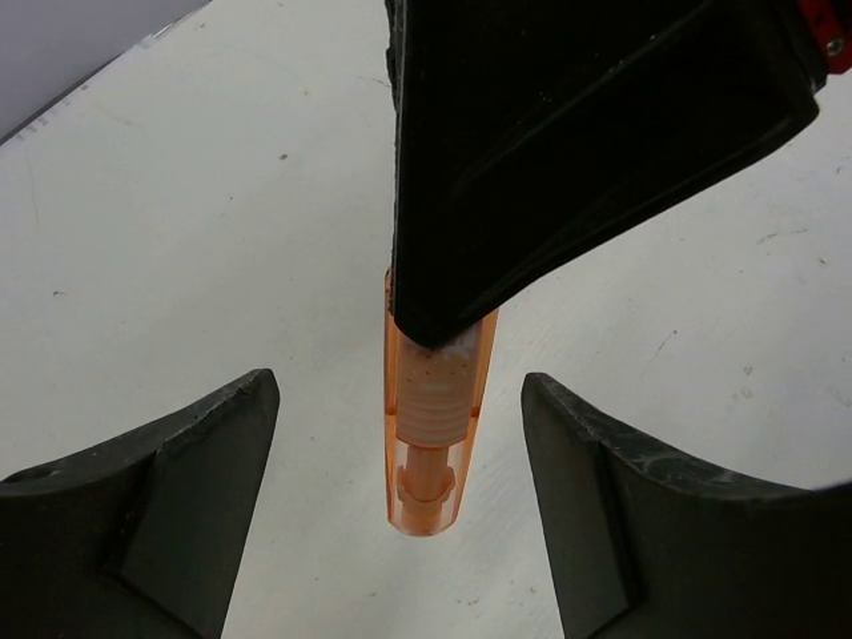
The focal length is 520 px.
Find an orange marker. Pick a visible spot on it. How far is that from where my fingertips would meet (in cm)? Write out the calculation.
Where the fingertips would meet: pixel (397, 383), depth ≈ 14.9 cm
Orange marker: pixel (433, 386), depth ≈ 12.4 cm
Ahead = object depth - fingertip depth = 12.4 - 14.9 = -2.5 cm
Right of the fingertips ≈ 0.9 cm
Down from the fingertips ≈ -0.2 cm
Distance = sqrt(ahead^2 + right^2 + down^2) = sqrt((-2.5)^2 + 0.9^2 + (-0.2)^2) = 2.7 cm
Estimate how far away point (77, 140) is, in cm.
46.9
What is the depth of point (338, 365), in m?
0.354
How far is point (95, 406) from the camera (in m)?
0.360
